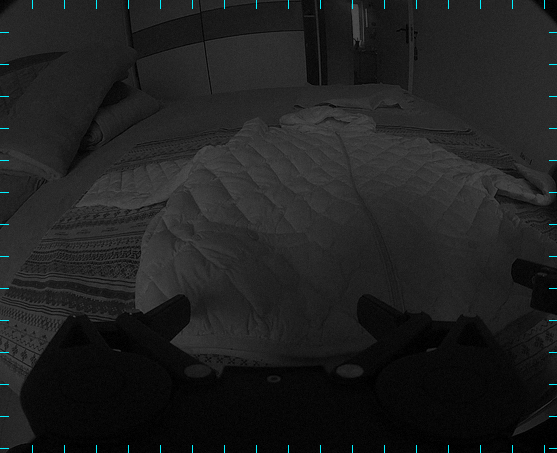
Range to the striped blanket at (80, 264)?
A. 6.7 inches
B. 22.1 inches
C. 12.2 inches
C
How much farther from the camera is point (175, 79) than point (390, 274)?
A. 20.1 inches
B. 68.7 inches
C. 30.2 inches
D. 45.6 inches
B
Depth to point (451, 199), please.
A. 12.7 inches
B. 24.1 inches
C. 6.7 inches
A
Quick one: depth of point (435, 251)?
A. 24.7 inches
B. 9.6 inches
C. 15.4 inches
B
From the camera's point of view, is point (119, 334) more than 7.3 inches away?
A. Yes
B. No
B
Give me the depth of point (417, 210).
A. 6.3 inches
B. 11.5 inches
B
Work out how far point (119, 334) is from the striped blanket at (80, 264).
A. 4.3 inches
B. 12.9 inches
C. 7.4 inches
B
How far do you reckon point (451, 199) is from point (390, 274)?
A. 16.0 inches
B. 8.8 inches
B
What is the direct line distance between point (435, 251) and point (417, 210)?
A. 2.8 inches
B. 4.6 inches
A
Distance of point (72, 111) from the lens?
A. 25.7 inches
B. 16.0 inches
A
